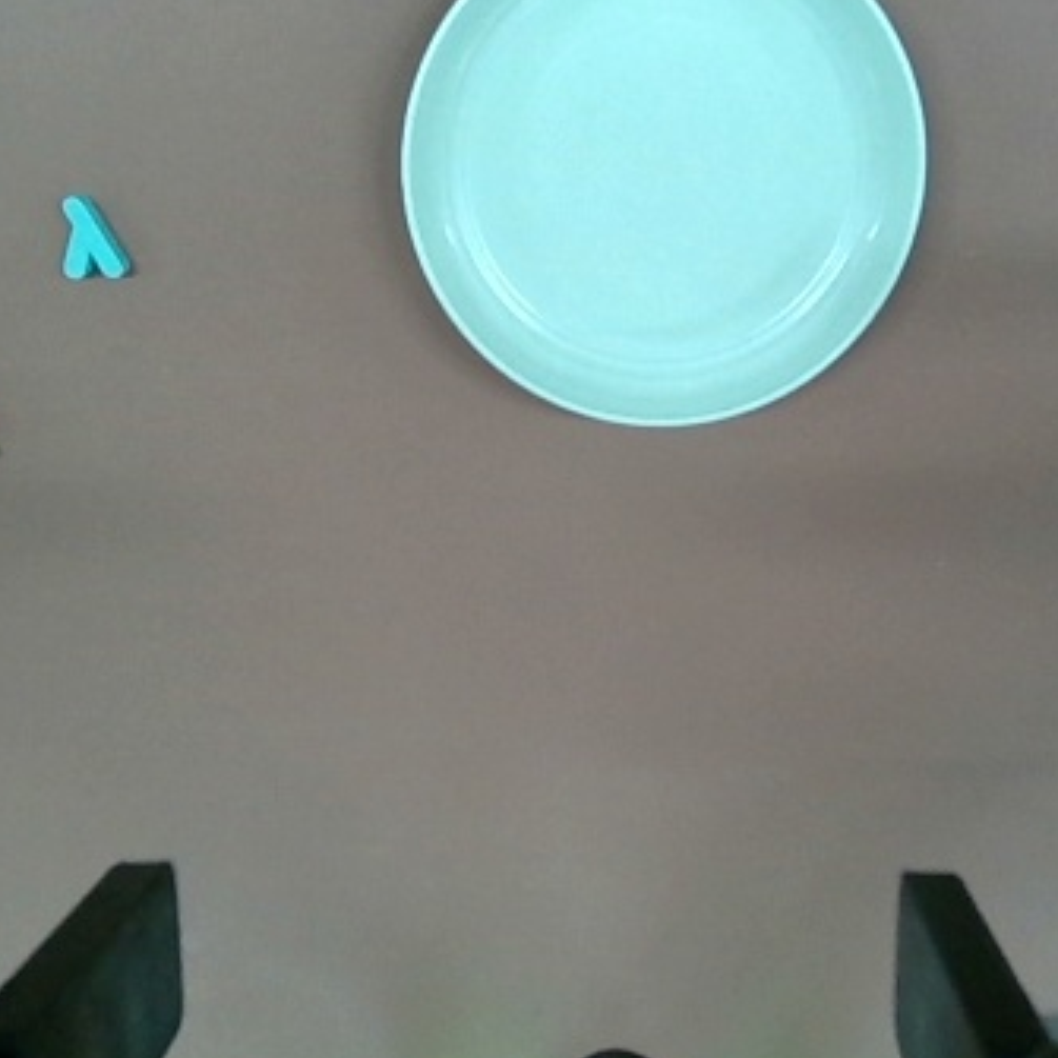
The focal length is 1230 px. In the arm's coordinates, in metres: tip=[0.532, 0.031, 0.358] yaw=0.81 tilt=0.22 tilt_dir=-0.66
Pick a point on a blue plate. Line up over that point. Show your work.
Blue plate: pixel (667, 115)
Going straight down, the gripper lands at: (573, 315)
Gap right in the picture ≈ 0.039 m
Gap up in the picture ≈ 0.078 m
Picture right, in the arm's axes = (cos(yaw), sin(yaw)) = (cos(0.81), sin(0.81)) = (0.689, 0.724)
Picture up, in the arm's axes = (-sin(yaw), cos(yaw)) = (-0.724, 0.689)
Move = gap right * picture right + gap up * picture up = 0.039 * (0.689, 0.724) + 0.078 * (-0.724, 0.689) = (-0.030, 0.082) m
Target = tip + move = (0.532, 0.031) + (-0.030, 0.082) = (0.502, 0.113) m
Distance to move = sqrt((-0.030)^2 + 0.082^2) = 0.087 m
Lined up before moving (within 0.02 m)? 0.087 >= 0.02, so no
